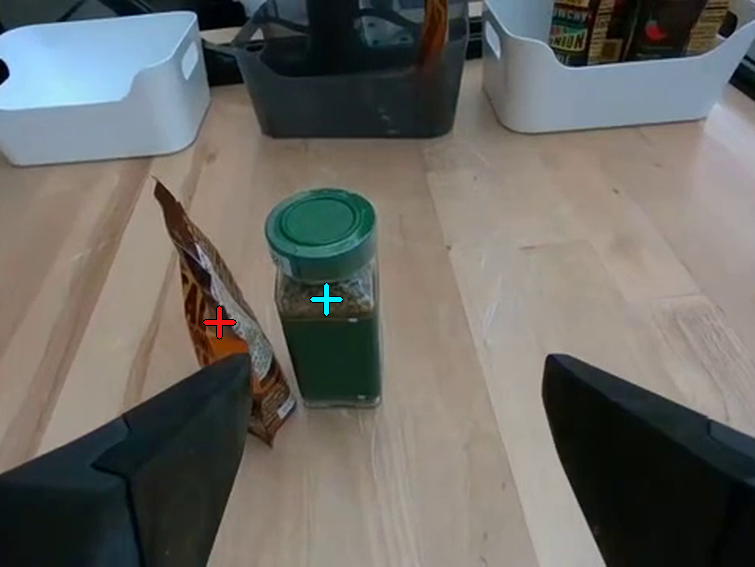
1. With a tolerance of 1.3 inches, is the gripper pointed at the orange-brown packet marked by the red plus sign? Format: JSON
{"estimate": false}
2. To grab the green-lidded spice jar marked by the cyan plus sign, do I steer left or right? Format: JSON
{"estimate": "left"}
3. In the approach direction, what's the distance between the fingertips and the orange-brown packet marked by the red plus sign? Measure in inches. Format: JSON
{"estimate_in": 3.0}
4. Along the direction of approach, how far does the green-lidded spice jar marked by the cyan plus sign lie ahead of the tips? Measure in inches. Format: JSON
{"estimate_in": 3.8}
